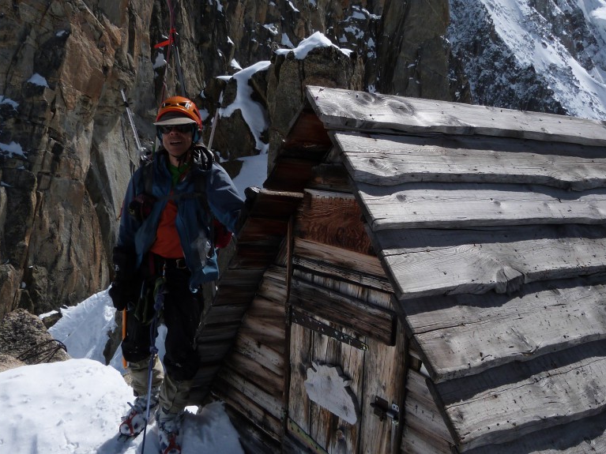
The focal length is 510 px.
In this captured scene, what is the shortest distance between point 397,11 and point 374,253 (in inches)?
1468

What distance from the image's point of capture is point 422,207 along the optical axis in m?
2.18

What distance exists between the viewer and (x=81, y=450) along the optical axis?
145 inches

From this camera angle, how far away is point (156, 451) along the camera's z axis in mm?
3792

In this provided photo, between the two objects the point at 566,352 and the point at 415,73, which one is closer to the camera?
the point at 566,352

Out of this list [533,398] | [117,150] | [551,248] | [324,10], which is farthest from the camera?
[324,10]

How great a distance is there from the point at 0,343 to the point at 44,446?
17.2 ft

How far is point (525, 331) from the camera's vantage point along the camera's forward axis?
1965 mm

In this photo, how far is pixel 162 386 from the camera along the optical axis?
13.1ft

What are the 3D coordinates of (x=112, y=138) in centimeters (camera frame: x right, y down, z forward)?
(-761, -355, 2090)

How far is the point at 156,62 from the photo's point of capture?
79.1ft

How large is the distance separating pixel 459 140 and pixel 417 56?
35690mm

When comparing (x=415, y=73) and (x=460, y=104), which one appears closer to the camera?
(x=460, y=104)

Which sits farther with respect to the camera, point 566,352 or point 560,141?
point 560,141

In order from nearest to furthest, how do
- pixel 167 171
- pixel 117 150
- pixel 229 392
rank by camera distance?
pixel 167 171, pixel 229 392, pixel 117 150

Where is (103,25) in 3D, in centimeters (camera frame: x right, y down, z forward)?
(-694, -702, 1817)

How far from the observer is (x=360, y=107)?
2455 mm

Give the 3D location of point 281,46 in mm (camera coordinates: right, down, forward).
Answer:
(-1264, -10908, 31000)

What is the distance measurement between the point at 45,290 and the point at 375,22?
93.6ft

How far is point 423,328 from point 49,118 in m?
17.5

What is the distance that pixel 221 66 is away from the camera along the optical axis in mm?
28162

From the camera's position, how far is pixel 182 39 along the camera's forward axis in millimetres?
25124

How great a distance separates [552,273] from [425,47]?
120 feet
